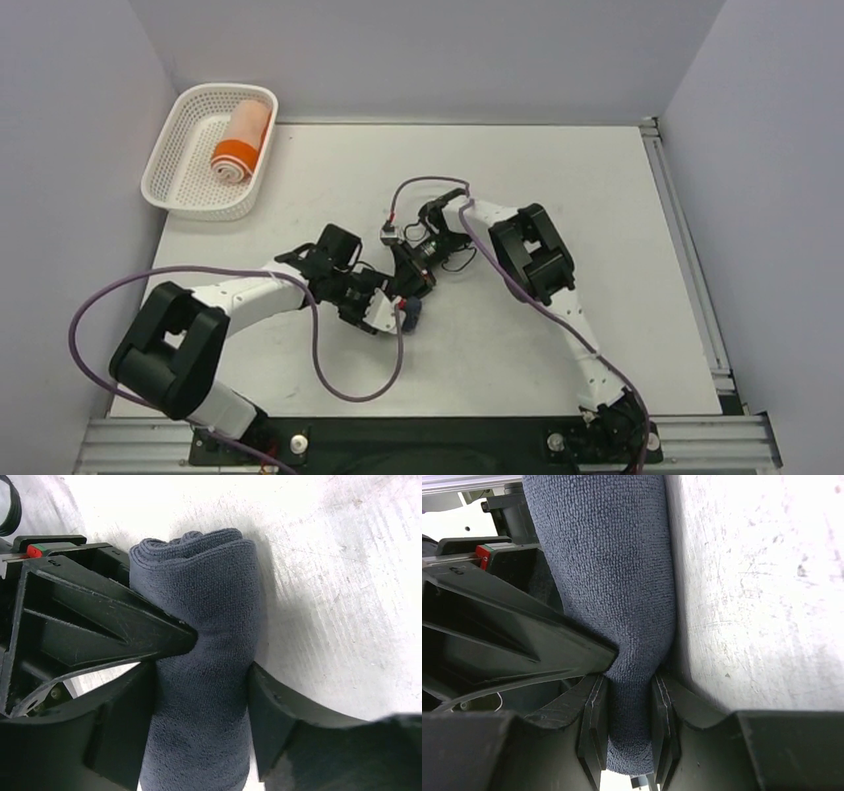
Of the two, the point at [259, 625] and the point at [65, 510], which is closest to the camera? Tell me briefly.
The nearer one is the point at [259, 625].
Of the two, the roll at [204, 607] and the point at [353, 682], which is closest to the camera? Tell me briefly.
The nearer one is the roll at [204, 607].
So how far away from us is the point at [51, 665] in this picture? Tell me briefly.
137 mm, roughly.
